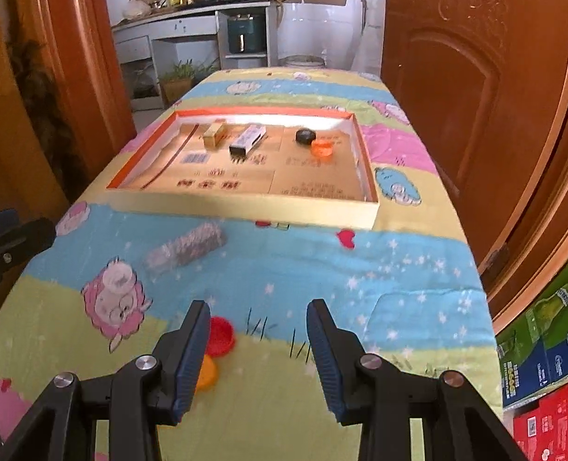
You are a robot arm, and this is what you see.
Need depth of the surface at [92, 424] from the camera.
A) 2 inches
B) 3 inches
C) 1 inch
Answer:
A)
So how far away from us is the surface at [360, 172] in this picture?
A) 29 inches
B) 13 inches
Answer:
B)
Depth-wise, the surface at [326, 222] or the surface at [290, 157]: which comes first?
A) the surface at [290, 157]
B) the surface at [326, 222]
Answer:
B)
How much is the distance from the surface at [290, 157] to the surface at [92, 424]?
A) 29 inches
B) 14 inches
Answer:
B)
